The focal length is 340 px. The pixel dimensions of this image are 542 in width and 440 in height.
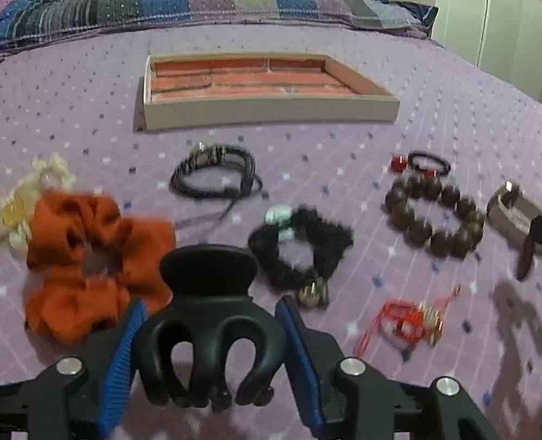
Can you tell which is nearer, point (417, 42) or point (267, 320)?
point (267, 320)

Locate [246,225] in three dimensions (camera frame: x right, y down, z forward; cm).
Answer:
(-1.7, 0.4, 23.6)

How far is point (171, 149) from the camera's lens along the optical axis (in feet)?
1.03

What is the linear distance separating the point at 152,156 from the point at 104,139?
0.243 ft

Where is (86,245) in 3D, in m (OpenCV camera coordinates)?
(-0.120, 0.018, 0.197)

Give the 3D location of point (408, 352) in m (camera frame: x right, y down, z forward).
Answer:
(0.082, 0.075, 0.172)

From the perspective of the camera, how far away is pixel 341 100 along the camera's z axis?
390 millimetres

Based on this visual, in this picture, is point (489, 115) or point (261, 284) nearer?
point (261, 284)

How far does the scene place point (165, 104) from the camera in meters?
0.33

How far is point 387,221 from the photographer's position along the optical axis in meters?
0.26

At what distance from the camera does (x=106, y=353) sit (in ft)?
0.25

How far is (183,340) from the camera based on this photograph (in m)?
0.10

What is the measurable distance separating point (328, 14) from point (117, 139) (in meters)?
1.16

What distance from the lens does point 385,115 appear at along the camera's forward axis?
0.42 m

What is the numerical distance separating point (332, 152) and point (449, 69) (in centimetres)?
79.7

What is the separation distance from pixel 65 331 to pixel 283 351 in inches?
3.77

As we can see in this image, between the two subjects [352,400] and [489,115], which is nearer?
[352,400]

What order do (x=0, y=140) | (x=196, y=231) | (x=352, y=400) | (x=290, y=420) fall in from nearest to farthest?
(x=352, y=400), (x=290, y=420), (x=196, y=231), (x=0, y=140)

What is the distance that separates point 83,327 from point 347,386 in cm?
11.0

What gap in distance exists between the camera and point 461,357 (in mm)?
170

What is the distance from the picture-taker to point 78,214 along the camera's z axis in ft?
0.54

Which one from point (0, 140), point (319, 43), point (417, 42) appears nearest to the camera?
point (0, 140)

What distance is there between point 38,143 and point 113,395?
0.35m
